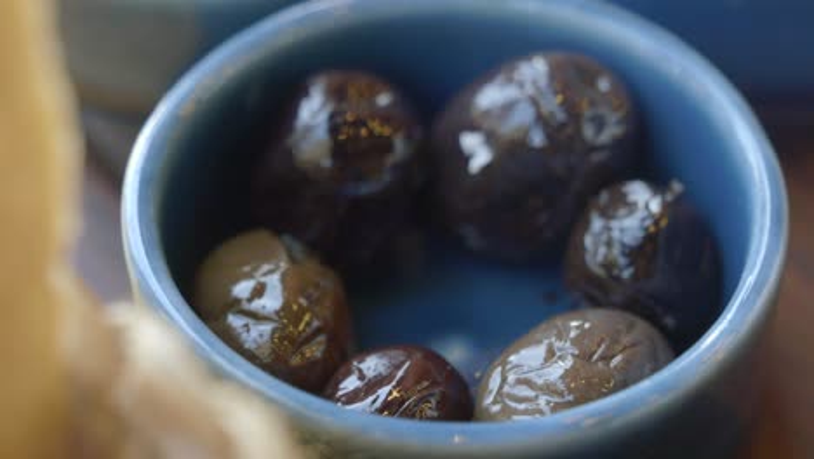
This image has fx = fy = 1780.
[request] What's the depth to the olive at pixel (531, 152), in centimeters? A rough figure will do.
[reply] roughly 18 cm
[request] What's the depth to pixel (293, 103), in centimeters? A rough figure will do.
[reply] roughly 18 cm
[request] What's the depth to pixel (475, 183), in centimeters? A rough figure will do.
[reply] roughly 18 cm
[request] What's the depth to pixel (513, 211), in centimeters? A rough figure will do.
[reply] roughly 18 cm
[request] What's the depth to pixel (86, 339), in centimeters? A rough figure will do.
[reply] roughly 10 cm
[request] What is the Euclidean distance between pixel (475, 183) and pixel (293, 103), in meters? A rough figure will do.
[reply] roughly 0.02 m
